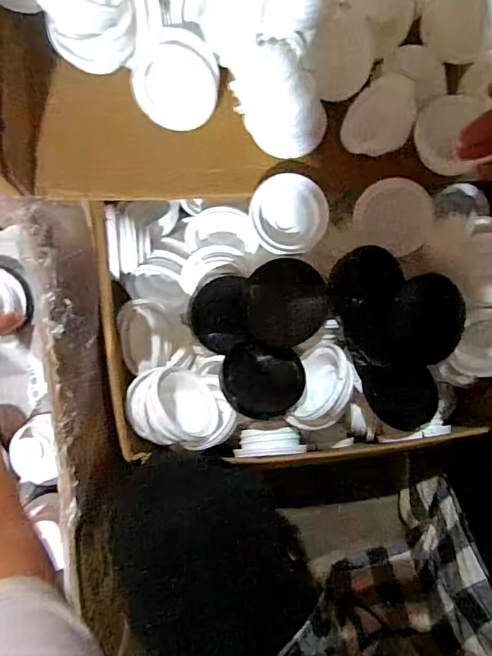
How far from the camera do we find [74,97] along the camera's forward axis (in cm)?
55.7

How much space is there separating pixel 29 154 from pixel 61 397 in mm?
256

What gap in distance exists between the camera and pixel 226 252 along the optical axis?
1.783 feet

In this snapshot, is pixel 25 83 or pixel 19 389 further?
pixel 19 389

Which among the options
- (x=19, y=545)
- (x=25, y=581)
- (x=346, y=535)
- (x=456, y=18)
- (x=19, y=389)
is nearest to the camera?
(x=25, y=581)

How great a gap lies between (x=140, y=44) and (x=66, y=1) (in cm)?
7.1

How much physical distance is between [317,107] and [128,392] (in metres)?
0.37

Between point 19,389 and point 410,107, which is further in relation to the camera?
point 19,389

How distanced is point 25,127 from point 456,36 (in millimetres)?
453

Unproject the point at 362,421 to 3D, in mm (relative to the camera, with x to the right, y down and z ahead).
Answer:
(140, 113, 535)

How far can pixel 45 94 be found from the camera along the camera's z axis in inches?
20.91

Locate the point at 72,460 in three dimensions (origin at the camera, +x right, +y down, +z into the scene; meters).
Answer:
(-0.178, 0.138, 0.476)

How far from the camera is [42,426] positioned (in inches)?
21.97

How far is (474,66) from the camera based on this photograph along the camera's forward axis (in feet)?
1.56

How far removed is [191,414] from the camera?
19.71 inches

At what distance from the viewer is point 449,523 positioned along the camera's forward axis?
0.45 metres

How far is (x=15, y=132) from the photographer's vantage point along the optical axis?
19.03 inches

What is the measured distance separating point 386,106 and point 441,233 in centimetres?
14.4

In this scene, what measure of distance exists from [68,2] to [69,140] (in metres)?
0.16

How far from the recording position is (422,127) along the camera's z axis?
0.47 metres

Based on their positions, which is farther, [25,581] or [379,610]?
[379,610]

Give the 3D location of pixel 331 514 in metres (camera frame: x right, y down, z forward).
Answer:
(0.159, 0.346, 0.824)

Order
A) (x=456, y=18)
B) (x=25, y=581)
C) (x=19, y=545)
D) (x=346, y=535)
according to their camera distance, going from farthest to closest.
(x=346, y=535) > (x=456, y=18) > (x=19, y=545) > (x=25, y=581)
